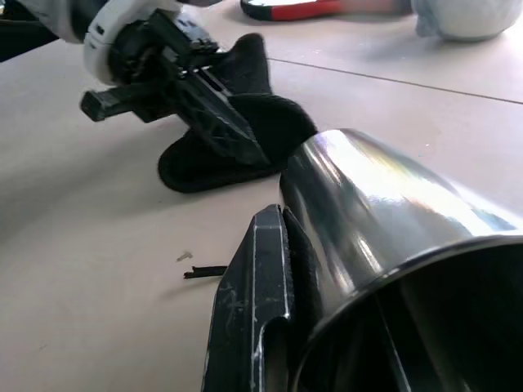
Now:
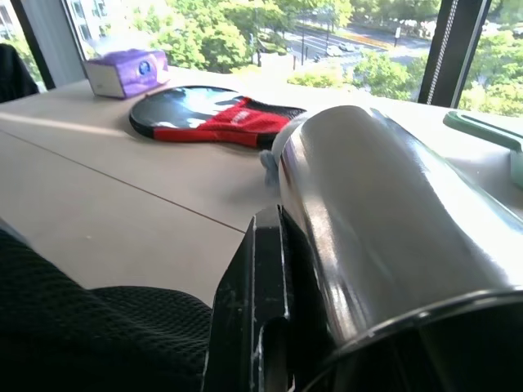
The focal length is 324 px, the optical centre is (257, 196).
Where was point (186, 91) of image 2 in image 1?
out of view
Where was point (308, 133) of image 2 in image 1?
moved
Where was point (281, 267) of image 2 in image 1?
on the gripper
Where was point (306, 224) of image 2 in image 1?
moved
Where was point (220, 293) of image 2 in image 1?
on the gripper
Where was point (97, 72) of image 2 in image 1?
out of view
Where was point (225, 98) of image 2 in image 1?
out of view
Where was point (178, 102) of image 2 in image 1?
out of view
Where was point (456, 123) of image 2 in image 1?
out of view
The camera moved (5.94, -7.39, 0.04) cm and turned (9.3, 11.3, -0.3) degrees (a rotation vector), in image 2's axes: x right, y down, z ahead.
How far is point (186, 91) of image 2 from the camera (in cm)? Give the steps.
Match in image 1: out of view, so can't triangulate
Depth ≈ 57.9 cm
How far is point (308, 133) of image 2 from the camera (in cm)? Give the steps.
Match in image 1: it moved, so can't triangulate
Depth ≈ 10.7 cm
